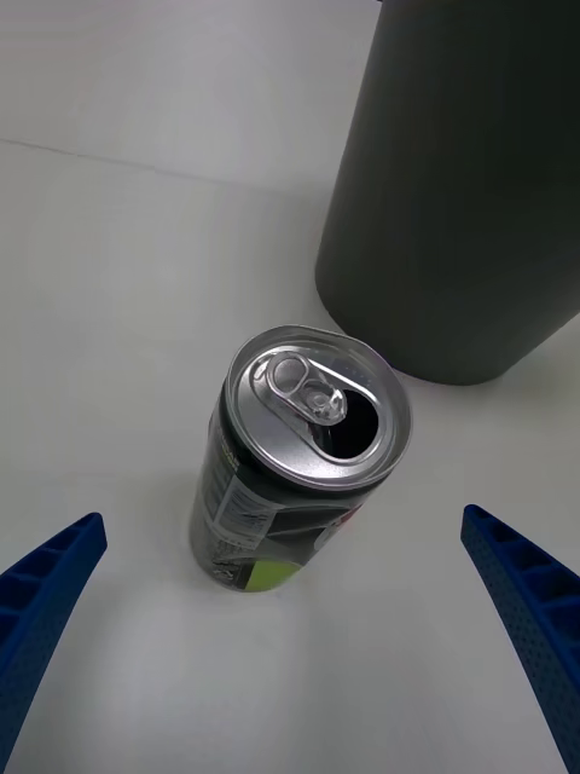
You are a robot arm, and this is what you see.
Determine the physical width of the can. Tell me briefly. 48 mm wide.
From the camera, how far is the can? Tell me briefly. Roughly 121 mm.
